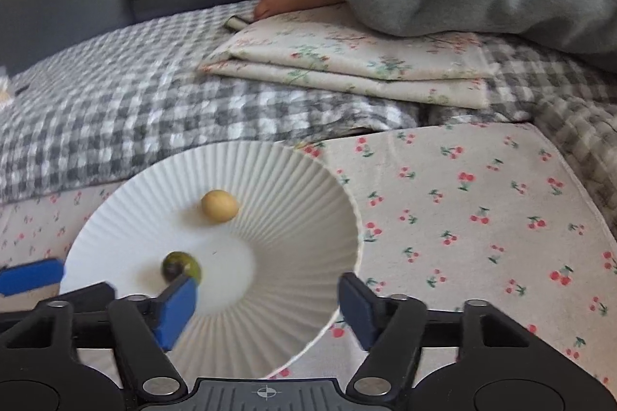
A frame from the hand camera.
- Would you say the small tan fruit at (220, 205) is narrower than 2 centimetres?
= No
- How far should the small tan fruit at (220, 205) move left/right, up/down and forward/back, in the camera's frame, to reach where the white ribbed plate at (306, 198) is? (Unit: cm)
= 6.5 to the right, then 0.5 up, then 2.0 back
- which way does the white ribbed plate at (306, 198) need to move to get to the cherry-print cloth at (484, 208)? left or right?
= right
